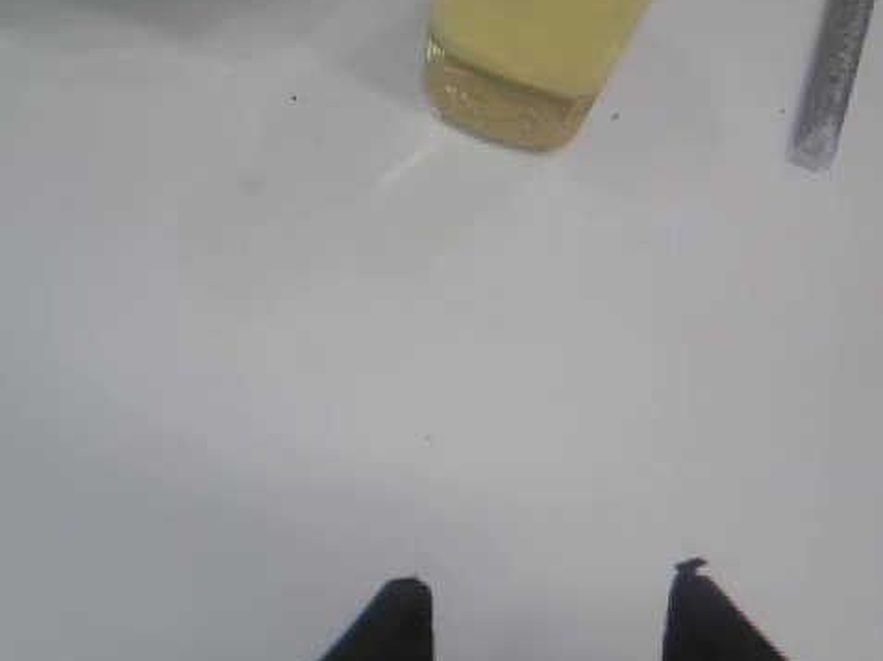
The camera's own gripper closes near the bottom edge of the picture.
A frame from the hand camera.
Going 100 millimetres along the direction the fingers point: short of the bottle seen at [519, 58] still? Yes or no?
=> Yes.
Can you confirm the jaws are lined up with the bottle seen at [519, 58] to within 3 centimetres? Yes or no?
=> No.
